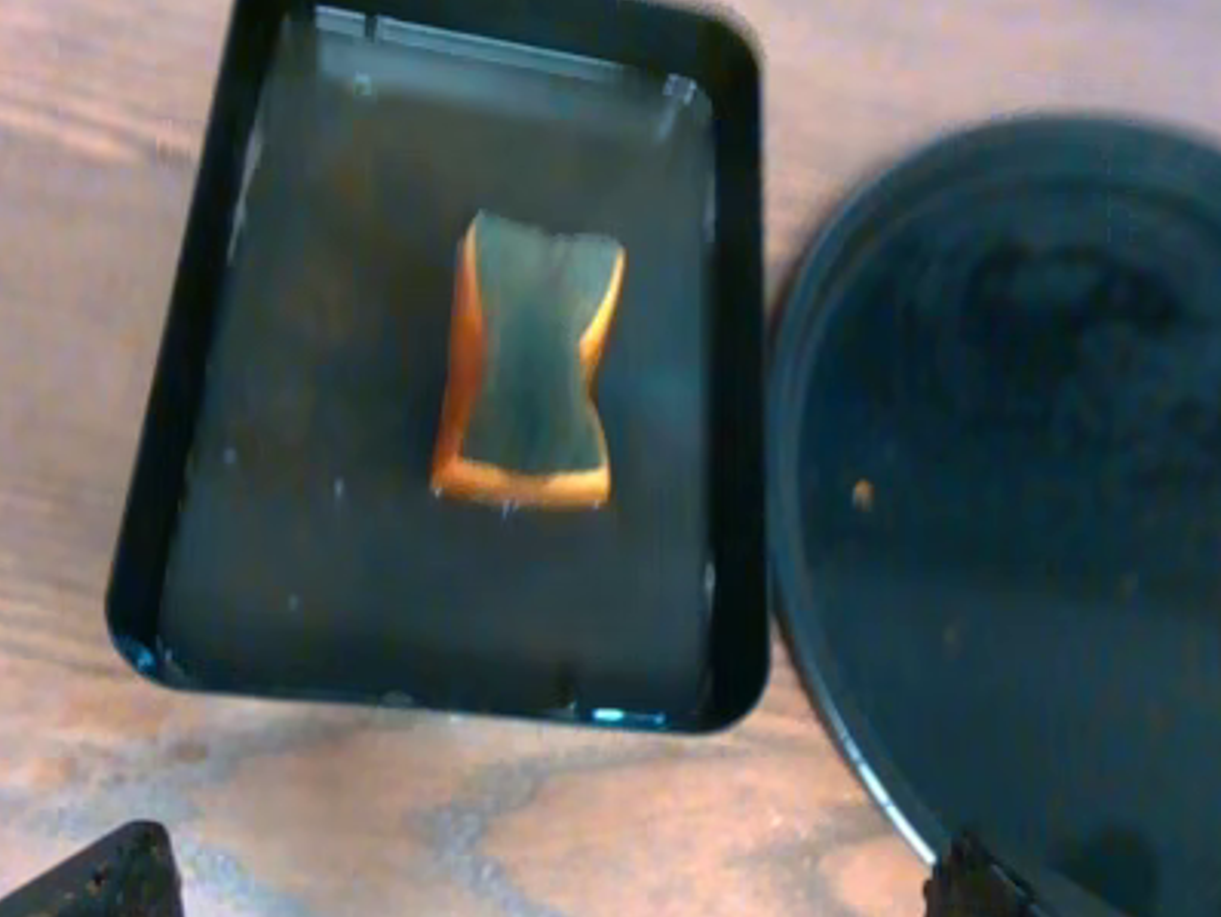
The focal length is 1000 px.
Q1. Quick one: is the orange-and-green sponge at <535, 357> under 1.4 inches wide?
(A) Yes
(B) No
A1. (B) No

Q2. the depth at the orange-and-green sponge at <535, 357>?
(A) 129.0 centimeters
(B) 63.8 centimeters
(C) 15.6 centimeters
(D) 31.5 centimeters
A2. (D) 31.5 centimeters

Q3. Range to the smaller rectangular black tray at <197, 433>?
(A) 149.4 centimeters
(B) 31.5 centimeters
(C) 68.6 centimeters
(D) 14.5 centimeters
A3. (B) 31.5 centimeters

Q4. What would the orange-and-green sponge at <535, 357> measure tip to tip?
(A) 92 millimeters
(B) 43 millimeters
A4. (A) 92 millimeters

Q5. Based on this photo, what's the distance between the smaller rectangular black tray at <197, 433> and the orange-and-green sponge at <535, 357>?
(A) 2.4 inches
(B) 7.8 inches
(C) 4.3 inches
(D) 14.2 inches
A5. (C) 4.3 inches

